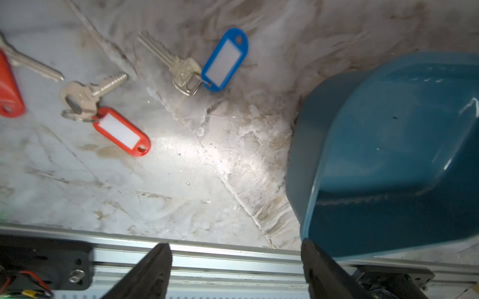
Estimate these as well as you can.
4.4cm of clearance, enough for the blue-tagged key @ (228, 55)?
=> Yep
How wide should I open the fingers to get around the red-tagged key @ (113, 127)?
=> Best guess: 2.3cm.
